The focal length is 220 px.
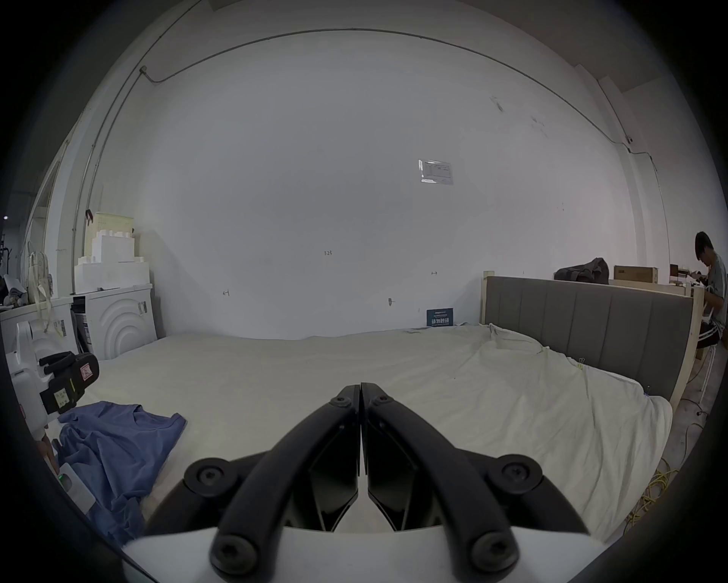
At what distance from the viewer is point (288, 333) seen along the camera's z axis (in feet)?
3.865

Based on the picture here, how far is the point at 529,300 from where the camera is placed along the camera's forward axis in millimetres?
778

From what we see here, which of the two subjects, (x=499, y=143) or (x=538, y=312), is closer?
(x=538, y=312)

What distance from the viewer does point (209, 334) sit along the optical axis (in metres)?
1.097

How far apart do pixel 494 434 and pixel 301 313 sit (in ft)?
3.475

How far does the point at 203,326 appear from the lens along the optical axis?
1.131 m

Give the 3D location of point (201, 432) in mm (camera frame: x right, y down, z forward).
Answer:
(-381, 329, 337)

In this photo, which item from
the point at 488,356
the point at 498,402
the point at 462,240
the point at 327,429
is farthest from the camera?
the point at 462,240

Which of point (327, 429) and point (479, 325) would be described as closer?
point (327, 429)

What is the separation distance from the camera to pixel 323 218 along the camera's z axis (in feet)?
3.725

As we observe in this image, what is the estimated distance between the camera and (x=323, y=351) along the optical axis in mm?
918

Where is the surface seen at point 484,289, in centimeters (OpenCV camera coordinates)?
(73.3, -1.4, 118.1)

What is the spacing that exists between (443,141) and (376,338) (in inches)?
51.71

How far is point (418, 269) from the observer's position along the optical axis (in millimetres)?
1211

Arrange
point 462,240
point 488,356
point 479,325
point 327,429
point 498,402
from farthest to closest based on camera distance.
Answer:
point 462,240
point 479,325
point 488,356
point 498,402
point 327,429

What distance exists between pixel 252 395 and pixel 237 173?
4.070 feet

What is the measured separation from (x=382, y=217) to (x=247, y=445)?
1.164m

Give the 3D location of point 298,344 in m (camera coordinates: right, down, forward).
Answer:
(-0.322, 0.258, 1.007)

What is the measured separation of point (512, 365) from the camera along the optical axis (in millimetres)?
614

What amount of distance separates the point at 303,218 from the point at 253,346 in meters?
0.733

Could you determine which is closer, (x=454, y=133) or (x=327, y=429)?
(x=327, y=429)

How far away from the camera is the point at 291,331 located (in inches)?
46.41

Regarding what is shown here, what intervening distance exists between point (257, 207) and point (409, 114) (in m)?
1.150
